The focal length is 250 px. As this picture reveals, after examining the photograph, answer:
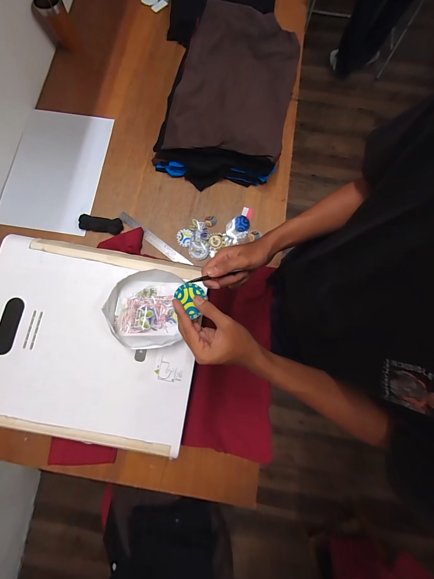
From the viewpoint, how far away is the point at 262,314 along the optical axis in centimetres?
77.6

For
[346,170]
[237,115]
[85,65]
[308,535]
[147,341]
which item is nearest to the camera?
[147,341]

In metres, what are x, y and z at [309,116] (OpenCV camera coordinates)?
(0.657, -1.245, 1.645)

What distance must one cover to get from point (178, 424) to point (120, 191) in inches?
26.27

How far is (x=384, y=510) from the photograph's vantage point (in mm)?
1496

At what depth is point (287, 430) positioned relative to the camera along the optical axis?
60.95 inches

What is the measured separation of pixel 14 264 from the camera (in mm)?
577

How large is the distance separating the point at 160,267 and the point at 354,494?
64.47 inches

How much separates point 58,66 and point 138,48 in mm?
300

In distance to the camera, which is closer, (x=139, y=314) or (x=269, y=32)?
(x=139, y=314)

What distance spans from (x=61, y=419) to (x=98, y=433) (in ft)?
0.276

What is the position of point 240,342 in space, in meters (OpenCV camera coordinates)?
(0.033, 0.071, 0.399)

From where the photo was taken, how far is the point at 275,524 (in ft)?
4.844

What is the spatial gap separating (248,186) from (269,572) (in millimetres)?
1776

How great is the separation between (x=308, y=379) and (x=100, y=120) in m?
0.974

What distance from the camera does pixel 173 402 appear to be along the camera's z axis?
59.1 cm

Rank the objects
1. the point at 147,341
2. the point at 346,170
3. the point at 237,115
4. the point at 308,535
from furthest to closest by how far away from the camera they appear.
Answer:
the point at 346,170 > the point at 308,535 > the point at 237,115 > the point at 147,341

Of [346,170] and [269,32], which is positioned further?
[346,170]

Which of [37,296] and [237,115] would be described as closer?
[37,296]

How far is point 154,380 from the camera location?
0.590m

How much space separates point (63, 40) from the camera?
0.728 meters

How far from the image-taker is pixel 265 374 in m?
0.409

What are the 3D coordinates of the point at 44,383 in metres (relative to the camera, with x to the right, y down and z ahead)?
(-0.377, 0.194, 0.584)
